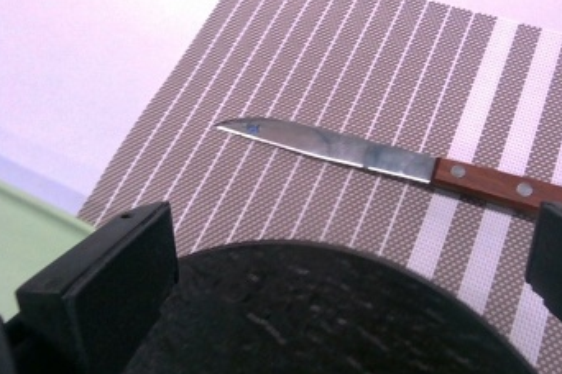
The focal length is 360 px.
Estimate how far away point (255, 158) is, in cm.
17.3
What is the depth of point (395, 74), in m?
0.181
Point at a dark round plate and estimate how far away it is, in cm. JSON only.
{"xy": [291, 314], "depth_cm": 13.1}
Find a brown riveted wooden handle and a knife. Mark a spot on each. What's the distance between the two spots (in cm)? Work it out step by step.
Brown riveted wooden handle: pixel (485, 182), depth ≈ 14.7 cm
Knife: pixel (516, 192), depth ≈ 14.5 cm
Offset in the image plane ≈ 1.2 cm
Depth offset = 14.7 - 14.5 = 0.2 cm
Distance = √(offset in the image plane² + depth offset²) = √(1.2² + 0.2²) = 1.2 cm
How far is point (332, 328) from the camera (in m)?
0.129
